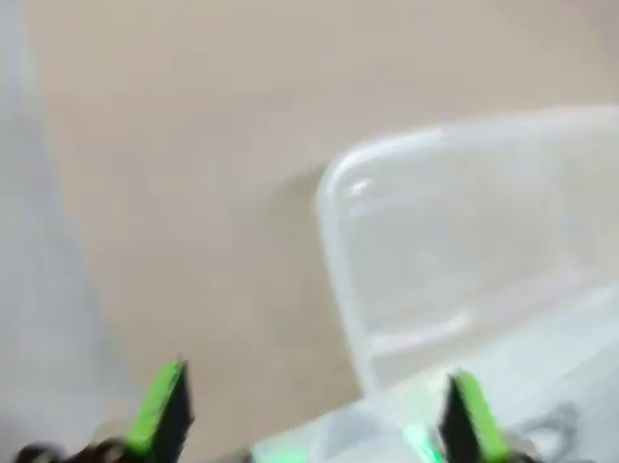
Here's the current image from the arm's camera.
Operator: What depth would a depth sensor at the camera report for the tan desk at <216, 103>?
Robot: 38.9 cm
